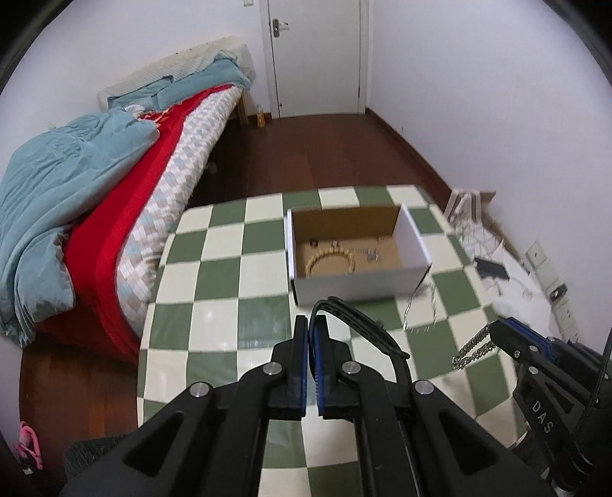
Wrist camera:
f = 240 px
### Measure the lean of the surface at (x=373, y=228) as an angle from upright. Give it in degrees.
3

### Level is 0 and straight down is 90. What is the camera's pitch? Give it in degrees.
50

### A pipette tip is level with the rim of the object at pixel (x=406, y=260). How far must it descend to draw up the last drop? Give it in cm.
7.1

